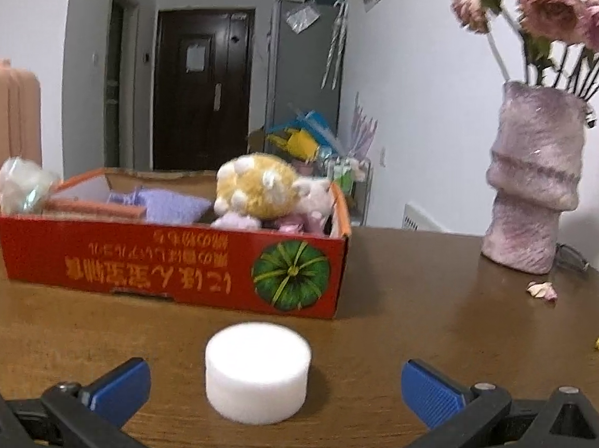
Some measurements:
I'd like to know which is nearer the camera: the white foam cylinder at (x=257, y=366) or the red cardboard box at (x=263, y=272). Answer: the white foam cylinder
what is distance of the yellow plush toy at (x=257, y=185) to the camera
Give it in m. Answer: 0.301 meters
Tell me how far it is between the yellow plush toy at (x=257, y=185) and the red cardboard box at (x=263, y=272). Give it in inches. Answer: 2.7 inches
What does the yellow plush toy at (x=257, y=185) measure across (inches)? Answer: 2.1 inches
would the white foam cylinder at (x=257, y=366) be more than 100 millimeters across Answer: no
